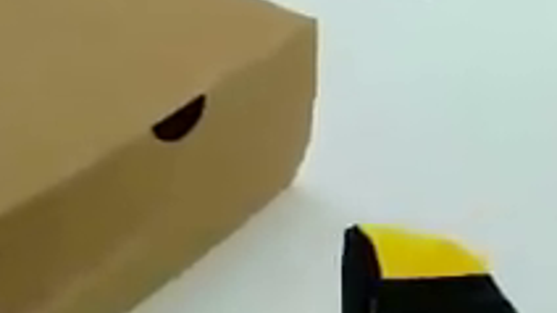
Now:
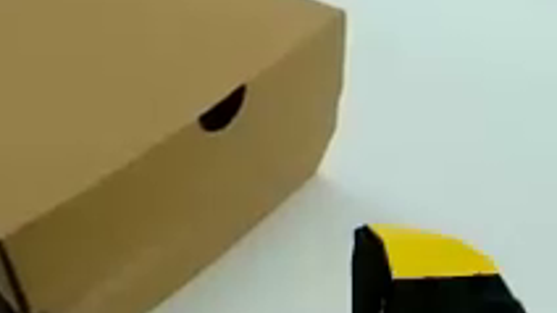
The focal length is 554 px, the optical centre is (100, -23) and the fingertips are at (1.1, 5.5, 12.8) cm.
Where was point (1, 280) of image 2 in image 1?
out of view
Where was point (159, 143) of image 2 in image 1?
[114, 151]
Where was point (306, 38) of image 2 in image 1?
[274, 46]
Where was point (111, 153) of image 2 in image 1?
[67, 160]
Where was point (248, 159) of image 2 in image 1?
[215, 167]
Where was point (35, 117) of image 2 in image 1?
out of view
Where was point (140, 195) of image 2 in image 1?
[103, 201]
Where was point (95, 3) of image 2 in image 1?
[64, 10]
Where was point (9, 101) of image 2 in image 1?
out of view
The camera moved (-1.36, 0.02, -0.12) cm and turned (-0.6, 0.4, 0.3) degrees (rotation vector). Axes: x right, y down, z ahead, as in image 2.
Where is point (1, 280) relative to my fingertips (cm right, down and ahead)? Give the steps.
In image 1: out of view, so can't triangulate
Estimated depth ~ 14.0 cm
Right of the camera ~ -2.9 cm
Down from the camera ~ 8.7 cm
Offset = (right, down, depth) - fingertips = (-2.9, 8.7, 14.0) - (1.1, 5.5, 12.8) = (-4.0, 3.2, 1.2) cm
Between the fingers? no
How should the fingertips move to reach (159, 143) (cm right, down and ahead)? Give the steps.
In image 1: (114, 151)
Lens distortion: small
Without the rotation = (114, 151) rotated by (0.6, -0.4, -0.3) degrees = (111, 145)
Parallax in x = 111 - 159 = -48 px
Pixels from centre = 111 - 100 = 11 px
Depth = (focal length * move right - pixels from centre * move ahead) / parallax = (554 * (-1.36) - 11 * (-0.12)) / (-48) = (-753.44 - (-1.32)) / (-48) = -752.12 / (-48) = 15.7 cm
Right of the camera ~ 1.7 cm
Down from the camera ~ 4.9 cm
Offset = (right, down, depth) - fingertips = (1.7, 4.9, 15.7) - (1.1, 5.5, 12.8) = (0.6, -0.6, 2.9) cm
Between the fingers? no
